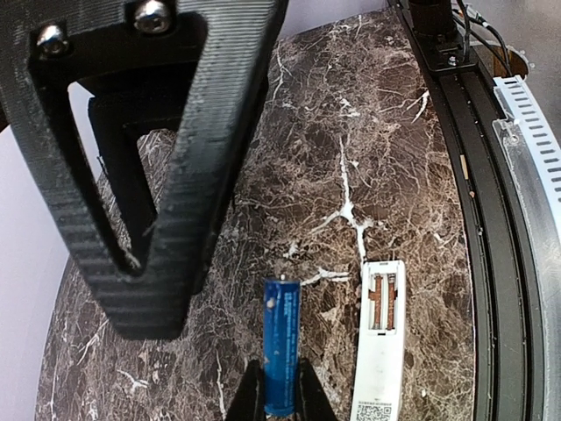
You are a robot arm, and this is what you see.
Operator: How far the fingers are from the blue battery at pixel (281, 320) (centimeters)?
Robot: 2.9 centimetres, roughly.
